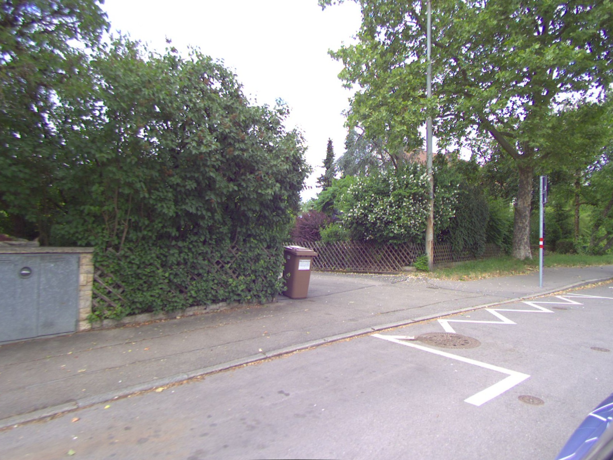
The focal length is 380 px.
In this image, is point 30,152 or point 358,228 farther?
point 358,228

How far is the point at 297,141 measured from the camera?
7621mm

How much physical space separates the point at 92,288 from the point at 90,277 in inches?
6.0

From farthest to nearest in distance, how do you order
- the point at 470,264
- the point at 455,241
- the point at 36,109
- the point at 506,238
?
1. the point at 506,238
2. the point at 455,241
3. the point at 470,264
4. the point at 36,109

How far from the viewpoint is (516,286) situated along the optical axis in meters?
10.3

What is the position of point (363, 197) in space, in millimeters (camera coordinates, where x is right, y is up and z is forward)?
(1937, 1046, 12962)

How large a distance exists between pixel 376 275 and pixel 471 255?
21.5 feet

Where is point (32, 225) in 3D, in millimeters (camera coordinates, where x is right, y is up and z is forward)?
(-4279, 59, 5823)

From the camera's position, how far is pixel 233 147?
19.6ft

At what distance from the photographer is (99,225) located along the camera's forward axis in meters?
5.31

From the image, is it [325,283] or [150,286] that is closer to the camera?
[150,286]

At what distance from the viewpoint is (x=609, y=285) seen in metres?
11.1

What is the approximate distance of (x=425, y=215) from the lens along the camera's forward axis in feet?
40.0

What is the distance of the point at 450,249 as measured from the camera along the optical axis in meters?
14.6

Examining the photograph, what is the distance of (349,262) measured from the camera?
553 inches

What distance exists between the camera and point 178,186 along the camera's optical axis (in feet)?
18.6

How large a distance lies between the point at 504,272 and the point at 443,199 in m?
2.93

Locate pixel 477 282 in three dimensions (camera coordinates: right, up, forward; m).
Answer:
(4.77, -1.41, 10.79)

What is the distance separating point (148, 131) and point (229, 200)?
105 inches

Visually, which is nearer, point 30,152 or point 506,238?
point 30,152

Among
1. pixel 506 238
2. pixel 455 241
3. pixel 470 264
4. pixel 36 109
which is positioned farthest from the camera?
pixel 506 238

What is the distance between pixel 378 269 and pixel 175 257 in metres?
8.51

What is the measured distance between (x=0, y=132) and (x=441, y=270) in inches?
453
